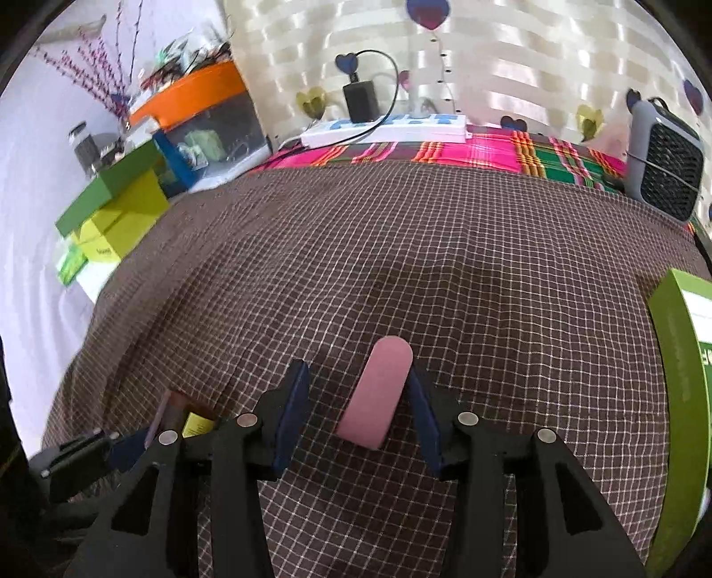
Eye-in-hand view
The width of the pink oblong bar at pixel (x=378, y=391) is 17 mm.
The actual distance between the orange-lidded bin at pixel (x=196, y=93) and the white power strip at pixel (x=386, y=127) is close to 297 mm.
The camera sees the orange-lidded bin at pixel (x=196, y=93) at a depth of 274 mm.
